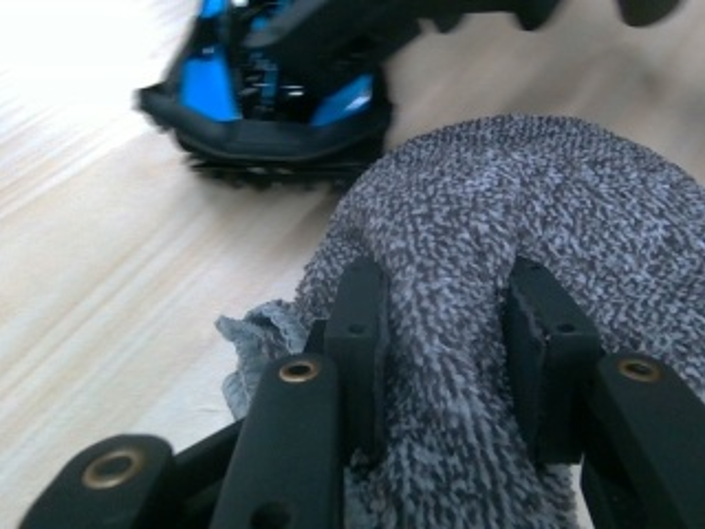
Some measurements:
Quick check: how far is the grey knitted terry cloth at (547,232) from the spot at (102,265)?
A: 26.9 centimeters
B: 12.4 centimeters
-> B
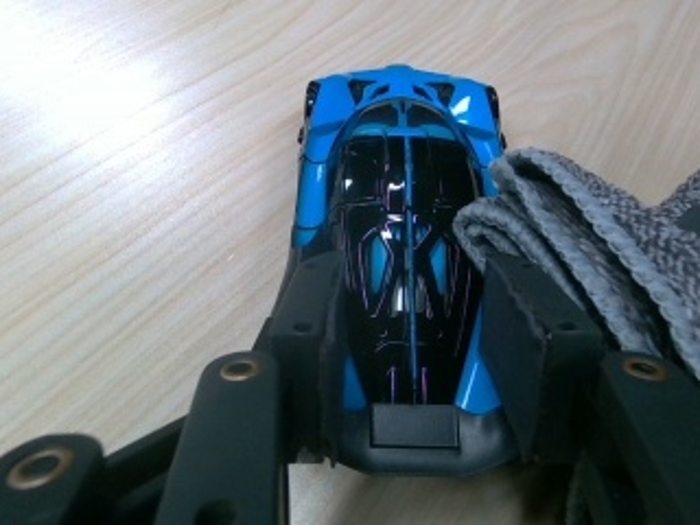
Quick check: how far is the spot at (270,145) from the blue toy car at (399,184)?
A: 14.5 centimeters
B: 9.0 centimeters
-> B
